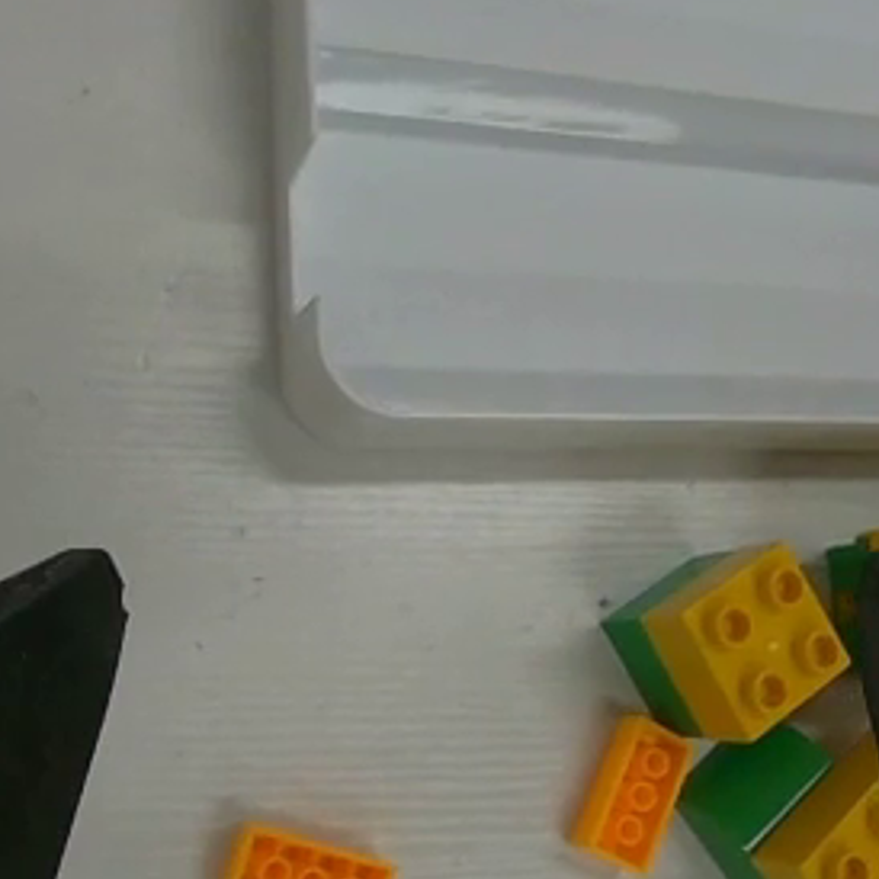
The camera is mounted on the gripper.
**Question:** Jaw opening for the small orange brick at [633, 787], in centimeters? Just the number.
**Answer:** 2.1

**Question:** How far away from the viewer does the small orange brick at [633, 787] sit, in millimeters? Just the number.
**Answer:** 278

